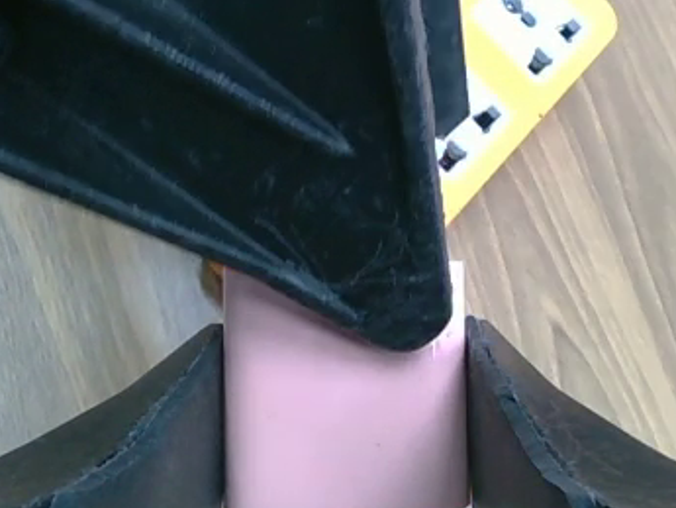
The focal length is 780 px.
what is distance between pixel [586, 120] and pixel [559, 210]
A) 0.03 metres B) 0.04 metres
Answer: B
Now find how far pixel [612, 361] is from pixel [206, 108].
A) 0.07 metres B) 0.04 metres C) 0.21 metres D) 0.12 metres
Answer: C
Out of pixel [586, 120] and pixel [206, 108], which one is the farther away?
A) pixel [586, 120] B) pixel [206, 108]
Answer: A
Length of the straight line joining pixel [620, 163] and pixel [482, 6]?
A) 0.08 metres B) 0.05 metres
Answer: A
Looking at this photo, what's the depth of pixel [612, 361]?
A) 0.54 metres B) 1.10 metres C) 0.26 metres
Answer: C
